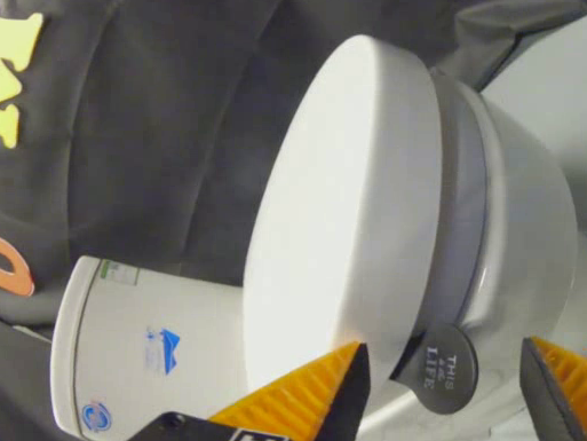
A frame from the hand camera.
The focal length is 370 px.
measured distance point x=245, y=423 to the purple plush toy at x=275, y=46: Purple plush toy not found
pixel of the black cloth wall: x=184, y=80
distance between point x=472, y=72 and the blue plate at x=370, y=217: Not in this picture
